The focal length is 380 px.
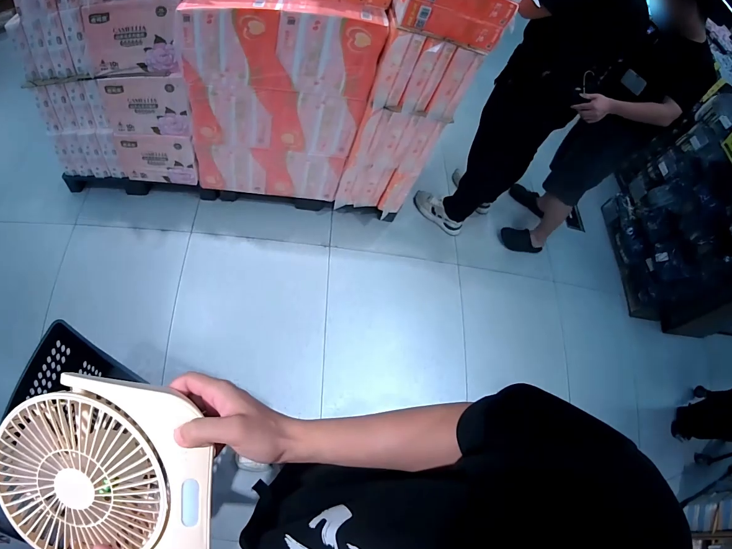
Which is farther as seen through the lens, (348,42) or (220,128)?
(220,128)

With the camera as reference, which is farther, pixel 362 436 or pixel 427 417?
pixel 427 417

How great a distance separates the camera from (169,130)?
1.241 m

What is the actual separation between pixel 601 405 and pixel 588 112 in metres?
1.573

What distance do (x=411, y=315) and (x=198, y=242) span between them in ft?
3.200

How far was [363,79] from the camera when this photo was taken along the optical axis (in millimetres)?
1058

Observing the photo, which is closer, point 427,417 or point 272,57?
point 427,417

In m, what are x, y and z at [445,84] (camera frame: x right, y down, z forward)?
(0.246, -0.582, 1.045)

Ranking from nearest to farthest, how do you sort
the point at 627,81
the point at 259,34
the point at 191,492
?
the point at 191,492 → the point at 259,34 → the point at 627,81

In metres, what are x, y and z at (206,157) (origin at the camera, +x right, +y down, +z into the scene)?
(-0.618, -0.469, 1.358)

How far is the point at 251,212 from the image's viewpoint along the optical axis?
168.5 cm

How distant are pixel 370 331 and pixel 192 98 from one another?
113.2 centimetres

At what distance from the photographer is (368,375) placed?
1.474m

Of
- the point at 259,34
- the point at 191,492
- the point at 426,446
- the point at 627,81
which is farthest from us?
the point at 627,81

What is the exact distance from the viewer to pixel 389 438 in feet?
1.046

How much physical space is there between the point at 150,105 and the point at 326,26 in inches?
27.63

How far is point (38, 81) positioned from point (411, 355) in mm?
1907

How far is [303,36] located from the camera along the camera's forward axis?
897 millimetres

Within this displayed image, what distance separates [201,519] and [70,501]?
0.392 feet

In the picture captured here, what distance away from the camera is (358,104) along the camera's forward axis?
1165 millimetres

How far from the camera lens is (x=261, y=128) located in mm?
1239

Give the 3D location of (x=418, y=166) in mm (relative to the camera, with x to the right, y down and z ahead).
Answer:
(201, -416, 1423)

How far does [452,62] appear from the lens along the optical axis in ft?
3.179
